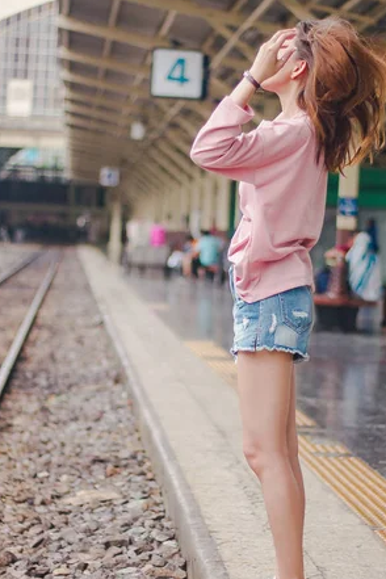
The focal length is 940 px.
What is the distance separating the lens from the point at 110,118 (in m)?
30.0

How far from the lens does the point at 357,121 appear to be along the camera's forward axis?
2835mm

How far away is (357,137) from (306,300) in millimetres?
541

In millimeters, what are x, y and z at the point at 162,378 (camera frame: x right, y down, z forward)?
(-263, 760, 8025)

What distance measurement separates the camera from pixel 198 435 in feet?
18.8

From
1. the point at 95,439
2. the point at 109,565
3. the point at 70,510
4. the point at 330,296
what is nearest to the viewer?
the point at 109,565

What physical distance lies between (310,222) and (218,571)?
1.34 meters

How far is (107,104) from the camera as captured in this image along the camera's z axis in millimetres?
27741

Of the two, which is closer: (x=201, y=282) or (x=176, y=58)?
(x=176, y=58)

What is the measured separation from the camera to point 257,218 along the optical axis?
8.92 ft

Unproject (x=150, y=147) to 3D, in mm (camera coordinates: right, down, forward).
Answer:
(-1638, -5442, 35849)

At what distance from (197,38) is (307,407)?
13340 mm

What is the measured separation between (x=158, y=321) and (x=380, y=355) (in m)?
3.94

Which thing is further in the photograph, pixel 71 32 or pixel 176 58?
pixel 71 32

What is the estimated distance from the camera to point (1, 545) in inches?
169

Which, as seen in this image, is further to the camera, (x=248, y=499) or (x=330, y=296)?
(x=330, y=296)

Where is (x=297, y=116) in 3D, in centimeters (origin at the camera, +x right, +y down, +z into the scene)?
(31, -51, 276)

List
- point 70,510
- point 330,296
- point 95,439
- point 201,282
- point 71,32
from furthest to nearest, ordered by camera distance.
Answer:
point 201,282 > point 71,32 > point 330,296 > point 95,439 > point 70,510

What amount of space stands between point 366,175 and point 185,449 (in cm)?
1888

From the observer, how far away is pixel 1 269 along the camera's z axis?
105ft

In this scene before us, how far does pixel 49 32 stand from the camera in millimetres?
60201

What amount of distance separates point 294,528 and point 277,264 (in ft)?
2.58

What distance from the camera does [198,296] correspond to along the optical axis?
19516mm
